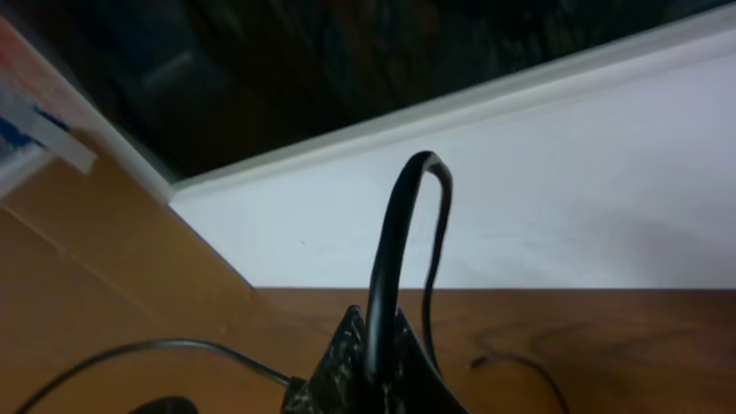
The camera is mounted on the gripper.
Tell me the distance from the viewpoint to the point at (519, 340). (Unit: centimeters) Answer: 60.6 cm
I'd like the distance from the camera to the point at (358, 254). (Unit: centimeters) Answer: 79.4 cm
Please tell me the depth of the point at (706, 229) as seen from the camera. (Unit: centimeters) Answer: 46.7 cm
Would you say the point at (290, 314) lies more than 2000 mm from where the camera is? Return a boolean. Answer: False
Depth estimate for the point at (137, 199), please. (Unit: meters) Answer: 0.902 m
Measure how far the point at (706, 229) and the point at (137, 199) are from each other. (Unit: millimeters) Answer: 1077 mm
